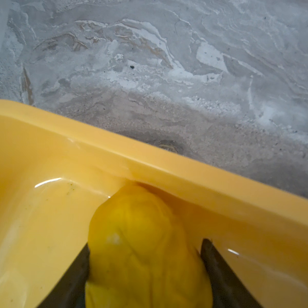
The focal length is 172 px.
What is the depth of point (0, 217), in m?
0.132
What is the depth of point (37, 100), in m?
0.171
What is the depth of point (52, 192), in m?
0.135
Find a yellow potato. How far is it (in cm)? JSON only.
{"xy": [140, 226], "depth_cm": 7.0}
